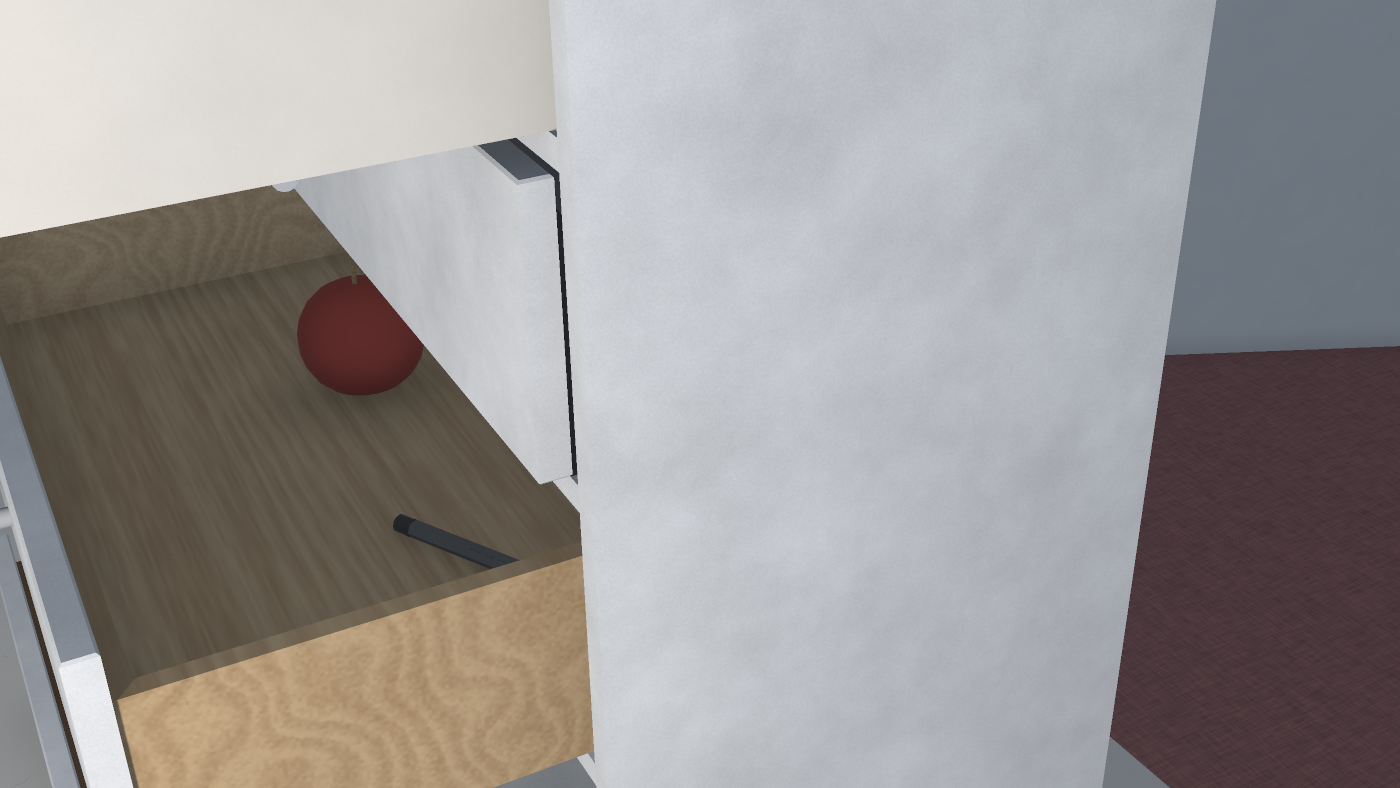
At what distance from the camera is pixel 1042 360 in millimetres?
601

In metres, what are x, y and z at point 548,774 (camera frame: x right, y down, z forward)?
(-0.071, 0.179, 0.765)

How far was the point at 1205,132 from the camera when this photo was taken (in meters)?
2.599

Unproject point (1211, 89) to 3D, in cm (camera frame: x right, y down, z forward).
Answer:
(80.5, -47.9, 256.4)

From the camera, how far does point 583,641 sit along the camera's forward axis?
57.9 cm

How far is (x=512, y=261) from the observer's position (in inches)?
19.89

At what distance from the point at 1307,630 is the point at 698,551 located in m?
1.785

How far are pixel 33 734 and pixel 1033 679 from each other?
636 mm

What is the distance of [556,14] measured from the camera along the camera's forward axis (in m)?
0.455

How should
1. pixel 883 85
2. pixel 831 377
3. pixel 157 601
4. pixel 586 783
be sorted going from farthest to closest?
pixel 586 783 → pixel 157 601 → pixel 831 377 → pixel 883 85

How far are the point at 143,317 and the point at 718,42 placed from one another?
54.4cm

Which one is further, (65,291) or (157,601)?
(65,291)

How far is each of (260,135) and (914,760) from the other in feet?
1.240

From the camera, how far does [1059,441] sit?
2.051ft

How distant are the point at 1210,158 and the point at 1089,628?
2.099m

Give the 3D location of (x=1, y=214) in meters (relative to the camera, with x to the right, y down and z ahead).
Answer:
(-0.180, -0.046, 0.419)

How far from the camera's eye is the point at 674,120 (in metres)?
0.481

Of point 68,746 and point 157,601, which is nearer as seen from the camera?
point 157,601

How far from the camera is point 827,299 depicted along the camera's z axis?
539 mm

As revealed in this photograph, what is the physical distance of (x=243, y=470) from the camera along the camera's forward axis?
773 mm

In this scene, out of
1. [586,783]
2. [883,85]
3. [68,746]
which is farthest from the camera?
[68,746]

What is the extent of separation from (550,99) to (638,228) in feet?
0.152
